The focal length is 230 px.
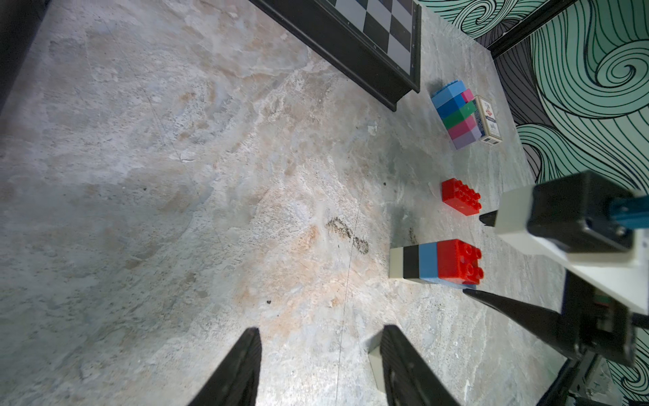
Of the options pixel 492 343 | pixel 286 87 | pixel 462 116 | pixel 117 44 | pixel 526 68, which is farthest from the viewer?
pixel 526 68

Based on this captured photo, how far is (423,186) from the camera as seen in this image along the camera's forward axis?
32.4 cm

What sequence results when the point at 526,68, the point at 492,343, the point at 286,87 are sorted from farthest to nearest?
the point at 526,68 > the point at 492,343 > the point at 286,87

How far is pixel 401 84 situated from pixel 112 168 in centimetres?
31.4

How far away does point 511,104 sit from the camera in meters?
0.66

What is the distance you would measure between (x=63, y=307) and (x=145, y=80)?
150 millimetres

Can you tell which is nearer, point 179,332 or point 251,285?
point 179,332

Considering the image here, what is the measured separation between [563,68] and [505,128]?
0.703ft

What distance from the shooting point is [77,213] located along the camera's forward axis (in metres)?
0.14

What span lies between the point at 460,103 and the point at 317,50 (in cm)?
26.4

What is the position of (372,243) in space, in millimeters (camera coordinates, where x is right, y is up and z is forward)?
(57, -38, 249)

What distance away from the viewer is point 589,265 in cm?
13.6

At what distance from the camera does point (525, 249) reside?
0.15 meters

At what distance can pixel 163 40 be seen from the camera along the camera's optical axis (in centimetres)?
18.6

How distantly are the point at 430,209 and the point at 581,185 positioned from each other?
0.19 meters

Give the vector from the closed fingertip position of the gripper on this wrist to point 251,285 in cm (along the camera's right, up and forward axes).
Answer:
(-5.3, -0.6, 8.0)

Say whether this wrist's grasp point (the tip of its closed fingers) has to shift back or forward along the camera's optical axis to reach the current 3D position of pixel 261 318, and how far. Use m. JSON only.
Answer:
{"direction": "forward", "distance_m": 0.078}

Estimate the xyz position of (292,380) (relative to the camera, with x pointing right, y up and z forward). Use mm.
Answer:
(-21, -124, 174)

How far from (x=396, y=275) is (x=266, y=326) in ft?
0.47

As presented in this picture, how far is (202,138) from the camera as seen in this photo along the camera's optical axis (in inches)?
7.22

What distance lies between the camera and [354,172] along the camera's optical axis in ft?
0.85

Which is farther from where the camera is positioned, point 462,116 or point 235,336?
point 462,116

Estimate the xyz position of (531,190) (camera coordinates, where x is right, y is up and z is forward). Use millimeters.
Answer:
(140, 10, 150)

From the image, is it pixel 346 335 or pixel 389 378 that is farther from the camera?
pixel 346 335

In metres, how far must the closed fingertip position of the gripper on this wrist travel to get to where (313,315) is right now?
0.11

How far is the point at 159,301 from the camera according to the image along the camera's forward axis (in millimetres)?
145

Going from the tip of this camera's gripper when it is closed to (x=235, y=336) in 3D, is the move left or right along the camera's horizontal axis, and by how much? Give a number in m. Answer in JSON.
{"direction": "left", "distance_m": 0.060}
